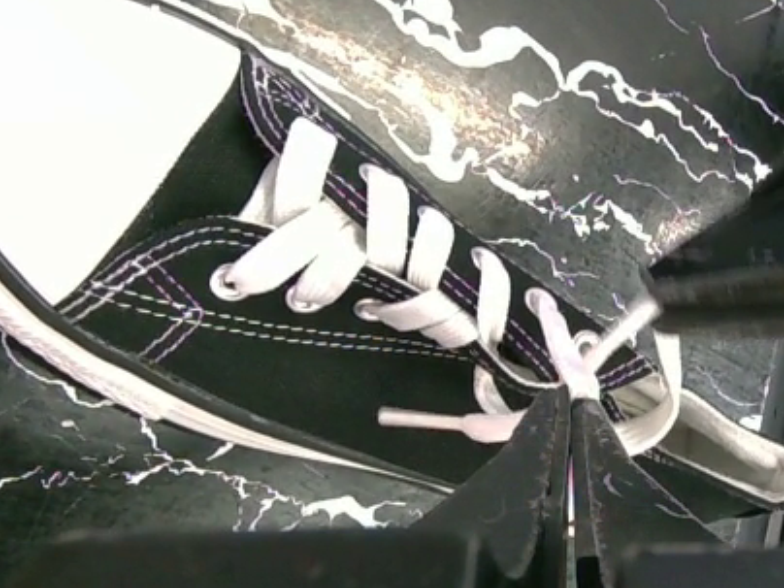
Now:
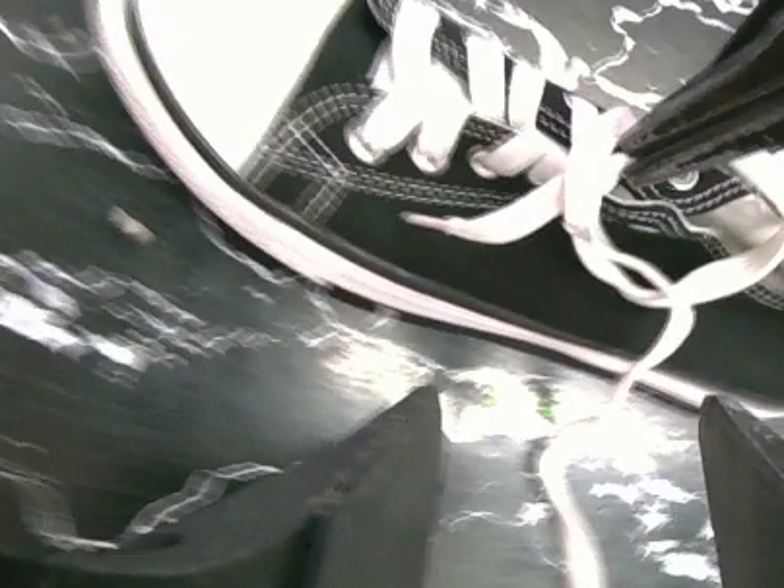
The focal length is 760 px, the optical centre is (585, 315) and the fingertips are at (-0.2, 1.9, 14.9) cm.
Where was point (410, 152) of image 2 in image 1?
[285, 295]
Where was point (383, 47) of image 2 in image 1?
[263, 172]
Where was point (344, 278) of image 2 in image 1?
[182, 417]
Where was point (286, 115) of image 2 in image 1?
[130, 249]
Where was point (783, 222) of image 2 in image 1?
[669, 390]
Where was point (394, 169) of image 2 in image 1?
[262, 310]
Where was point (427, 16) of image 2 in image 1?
[323, 143]
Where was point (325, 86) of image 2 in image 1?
[186, 219]
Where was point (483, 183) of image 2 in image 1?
[366, 328]
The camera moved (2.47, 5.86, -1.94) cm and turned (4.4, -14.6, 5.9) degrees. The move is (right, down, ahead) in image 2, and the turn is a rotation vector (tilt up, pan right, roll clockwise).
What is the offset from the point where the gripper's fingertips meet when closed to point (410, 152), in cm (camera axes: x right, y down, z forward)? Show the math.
Same point in image 1: (285, 295)
Lens distortion: small
With the camera's turn undone = (285, 295) rotated by (-4.4, 14.6, -5.9) degrees = (494, 372)
Parallax in y = 372 − 152 = 220 px
Pixels from centre = 372 − 315 = 57 px
Depth = (focal length × move down − pixels from centre × move ahead) / parallax = (760 × 5.86 − 57 × (-1.94)) / 220 = (4453.6 − (-110.58)) / 220 = 4564.18 / 220 = 20.7 cm
Right of the camera = (x − centre x) × depth / focal length = (410 − 585) × 20.7 / 760 = -4.8 cm
Down from the camera = (y − centre y) × depth / focal length = (152 − 315) × 20.7 / 760 = -4.4 cm
Offset = (right, down, depth) − fingertips = (-4.8, -4.4, 20.7) − (-0.2, 1.9, 14.9) = (-4.6, -6.3, 5.8) cm
If I closed now, would that point be between the fingertips? no
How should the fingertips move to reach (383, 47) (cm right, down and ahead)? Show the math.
Same point in image 1: (263, 172)
Lens distortion: small
With the camera's turn undone = (263, 172) rotated by (-4.4, 14.6, -5.9) degrees = (466, 261)
Parallax in y = 261 − 47 = 214 px
Pixels from centre = 261 − 315 = -54 px
Depth = (focal length × move down − pixels from centre × move ahead) / parallax = (760 × 5.86 − (-54) × (-1.94)) / 214 = (4453.6 − 104.76) / 214 = 4348.84 / 214 = 20.3 cm
Right of the camera = (x − centre x) × depth / focal length = (383 − 585) × 20.3 / 760 = -5.4 cm
Down from the camera = (y − centre y) × depth / focal length = (47 − 315) × 20.3 / 760 = -7.2 cm
Offset = (right, down, depth) − fingertips = (-5.4, -7.2, 20.3) − (-0.2, 1.9, 14.9) = (-5.2, -9.1, 5.4) cm
If I closed now, would that point be between the fingertips? no
